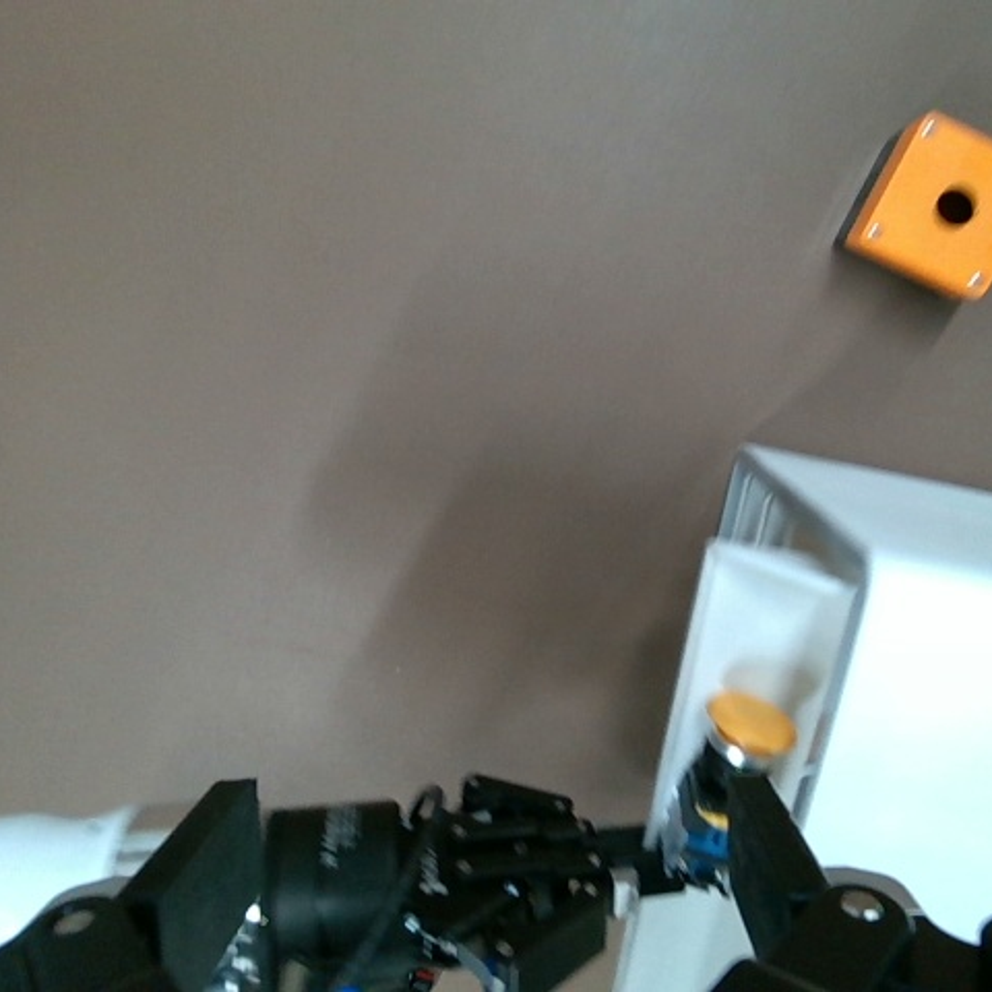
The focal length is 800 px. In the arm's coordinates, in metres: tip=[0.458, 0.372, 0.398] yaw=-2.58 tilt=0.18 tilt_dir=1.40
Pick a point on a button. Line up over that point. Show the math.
Button: at (749, 728)
Spot straight below the gripper: (592, 446)
Gap right in the picture ~ 0.078 m
Gap up in the picture ~ -0.079 m
Picture right, in the arm's axes = (cos(yaw), sin(yaw)) = (cos(-2.58), sin(-2.58)) = (-0.846, -0.533)
Picture up, in the arm's axes = (-sin(yaw), cos(yaw)) = (0.533, -0.846)
Move = gap right * picture right + gap up * picture up = 0.078 * (-0.846, -0.533) + (-0.079) * (0.533, -0.846) = (-0.108, 0.025) m
New position = tip + move = (0.458, 0.372) + (-0.108, 0.025) = (0.350, 0.397) m
Distance to move = sqrt((-0.108)**2 + 0.025**2) = 0.111 m
Lined up before the move (within 0.02 m)? 0.111 >= 0.02, so no
